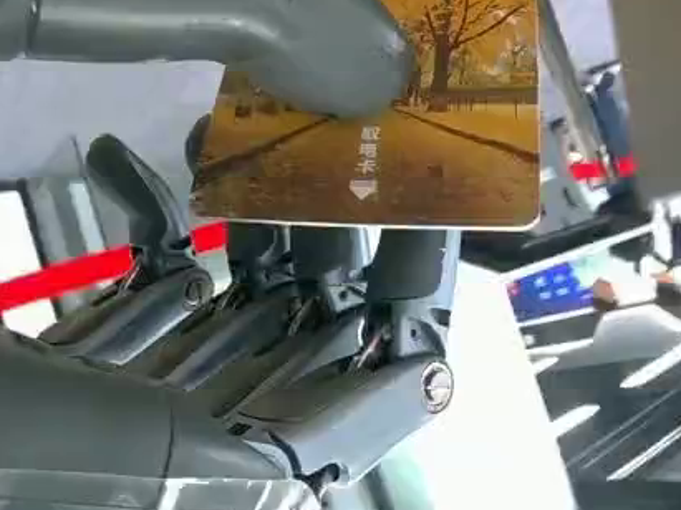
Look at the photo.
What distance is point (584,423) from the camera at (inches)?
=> 232.5in
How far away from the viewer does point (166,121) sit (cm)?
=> 310.5cm
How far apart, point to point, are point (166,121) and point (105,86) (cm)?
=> 51.7cm
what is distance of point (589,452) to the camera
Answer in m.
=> 5.401m
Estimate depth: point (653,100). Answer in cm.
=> 29.7cm
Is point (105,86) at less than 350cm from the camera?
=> yes
